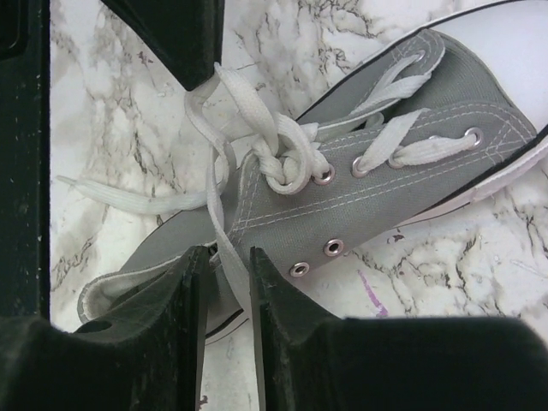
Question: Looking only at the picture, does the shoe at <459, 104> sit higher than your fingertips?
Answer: yes

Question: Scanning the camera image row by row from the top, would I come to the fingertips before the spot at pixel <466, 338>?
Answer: yes

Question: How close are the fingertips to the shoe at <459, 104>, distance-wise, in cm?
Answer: 11.2

